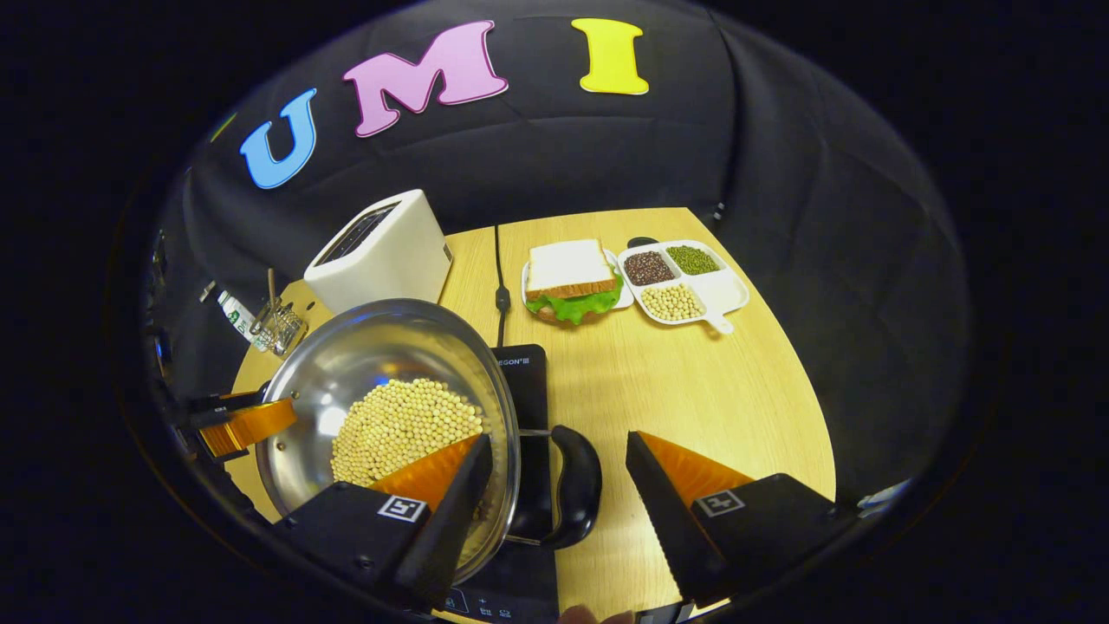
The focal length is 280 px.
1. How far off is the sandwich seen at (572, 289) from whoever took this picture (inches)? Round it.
13 inches
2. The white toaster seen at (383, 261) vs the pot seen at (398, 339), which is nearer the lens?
the pot
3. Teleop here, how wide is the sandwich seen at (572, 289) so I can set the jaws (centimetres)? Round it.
12 centimetres
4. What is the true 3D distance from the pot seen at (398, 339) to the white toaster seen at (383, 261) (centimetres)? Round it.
12 centimetres
